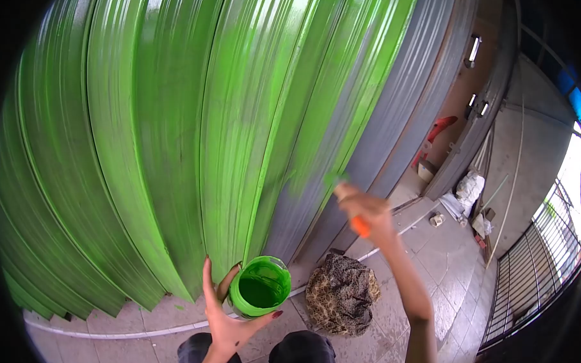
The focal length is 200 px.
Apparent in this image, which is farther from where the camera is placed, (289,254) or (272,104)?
(289,254)

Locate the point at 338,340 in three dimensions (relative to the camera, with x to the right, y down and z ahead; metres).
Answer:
(0.181, 0.614, 0.560)

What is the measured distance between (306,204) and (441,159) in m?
2.27

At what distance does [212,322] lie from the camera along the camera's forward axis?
0.676 ft

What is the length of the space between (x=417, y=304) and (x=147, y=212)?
0.48 m

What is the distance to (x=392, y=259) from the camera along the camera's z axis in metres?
0.30

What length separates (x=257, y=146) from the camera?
0.27 meters

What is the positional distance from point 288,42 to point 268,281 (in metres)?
0.37

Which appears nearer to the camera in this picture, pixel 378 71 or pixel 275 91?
pixel 275 91

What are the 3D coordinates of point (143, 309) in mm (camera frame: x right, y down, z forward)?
(-493, 416, 407)

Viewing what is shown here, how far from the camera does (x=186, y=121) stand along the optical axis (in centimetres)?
22.9

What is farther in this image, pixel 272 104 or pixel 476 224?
pixel 476 224

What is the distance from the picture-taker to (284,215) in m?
0.49

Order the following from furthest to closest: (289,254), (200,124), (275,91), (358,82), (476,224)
(476,224)
(289,254)
(358,82)
(200,124)
(275,91)

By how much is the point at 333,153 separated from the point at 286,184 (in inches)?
4.90

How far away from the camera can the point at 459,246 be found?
1116mm

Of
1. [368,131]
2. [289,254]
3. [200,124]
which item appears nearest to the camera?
[200,124]

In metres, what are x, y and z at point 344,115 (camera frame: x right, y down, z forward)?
(0.096, -0.118, 0.331)

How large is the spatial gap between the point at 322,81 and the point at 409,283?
39.8 centimetres

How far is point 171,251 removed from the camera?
308 millimetres

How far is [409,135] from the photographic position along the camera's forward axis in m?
0.51

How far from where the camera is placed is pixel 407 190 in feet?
4.76

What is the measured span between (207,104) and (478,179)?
2304 millimetres
